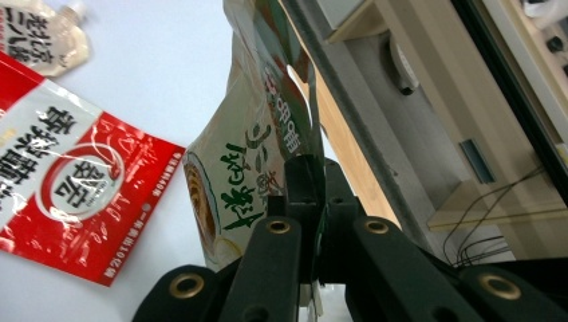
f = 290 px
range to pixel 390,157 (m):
1.590
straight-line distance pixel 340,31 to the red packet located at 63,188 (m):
1.549
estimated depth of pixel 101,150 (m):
0.305
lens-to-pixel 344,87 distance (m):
1.574
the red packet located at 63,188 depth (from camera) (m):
0.278
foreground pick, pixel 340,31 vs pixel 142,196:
pixel 142,196
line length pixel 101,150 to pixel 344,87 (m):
1.426
